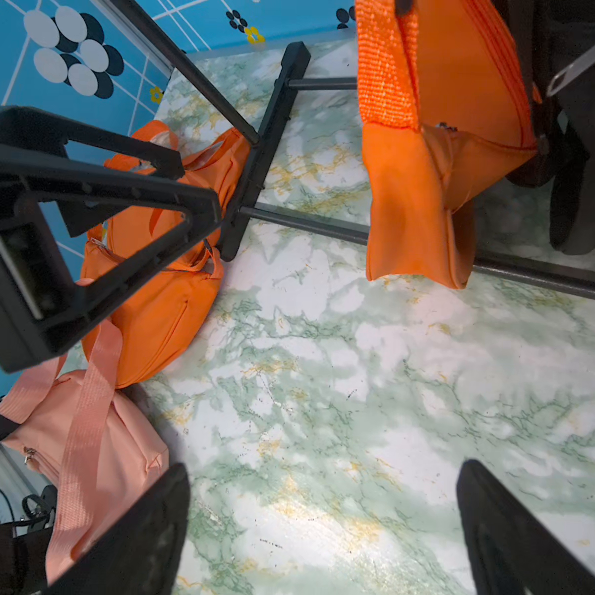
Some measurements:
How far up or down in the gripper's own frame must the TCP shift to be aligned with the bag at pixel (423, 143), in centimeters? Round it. up by 7 cm
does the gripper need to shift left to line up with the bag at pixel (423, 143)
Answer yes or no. no
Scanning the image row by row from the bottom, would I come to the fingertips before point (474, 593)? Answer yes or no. no
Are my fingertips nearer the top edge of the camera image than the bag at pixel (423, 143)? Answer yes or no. no
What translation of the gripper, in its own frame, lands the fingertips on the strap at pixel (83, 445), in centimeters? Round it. left by 28 cm, down by 25 cm and forward by 22 cm
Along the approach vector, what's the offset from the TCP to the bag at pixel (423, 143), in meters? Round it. 0.13 m
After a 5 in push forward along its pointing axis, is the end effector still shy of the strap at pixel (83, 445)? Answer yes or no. yes
